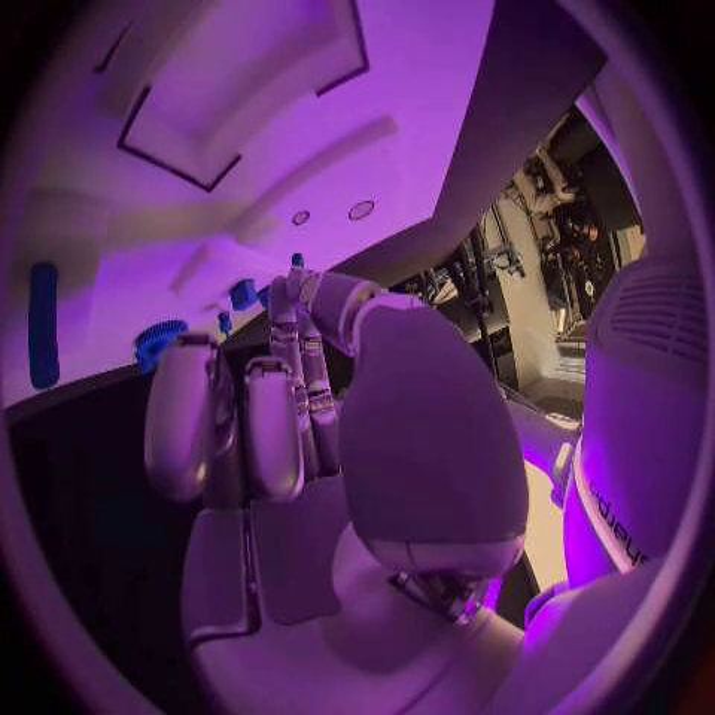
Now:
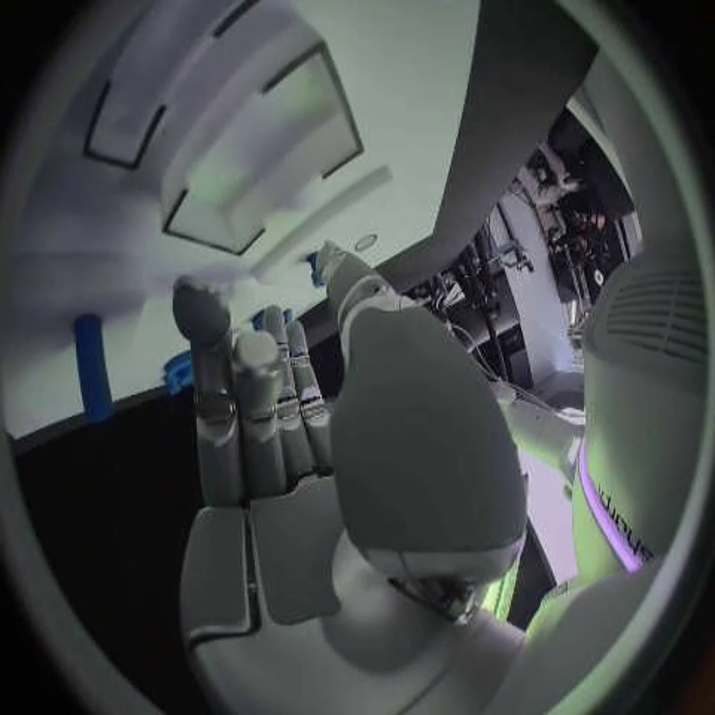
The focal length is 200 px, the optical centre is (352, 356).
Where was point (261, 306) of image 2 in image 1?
[240, 273]
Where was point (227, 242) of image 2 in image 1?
[194, 169]
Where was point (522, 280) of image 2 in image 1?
[512, 285]
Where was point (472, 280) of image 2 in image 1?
[467, 278]
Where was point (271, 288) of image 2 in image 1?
[252, 252]
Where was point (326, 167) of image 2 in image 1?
[323, 82]
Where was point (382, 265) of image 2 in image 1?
[377, 246]
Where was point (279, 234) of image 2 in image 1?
[263, 179]
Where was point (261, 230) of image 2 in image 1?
[237, 156]
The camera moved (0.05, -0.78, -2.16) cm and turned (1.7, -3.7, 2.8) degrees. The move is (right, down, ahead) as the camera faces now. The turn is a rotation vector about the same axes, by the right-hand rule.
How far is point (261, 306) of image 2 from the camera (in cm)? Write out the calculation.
Match in image 1: (240, 273)
Lens distortion: too large to triangulate
Depth: about 18.0 cm
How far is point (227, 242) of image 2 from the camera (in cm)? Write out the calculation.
Match in image 1: (194, 169)
Lens distortion: too large to triangulate
Depth: about 6.8 cm
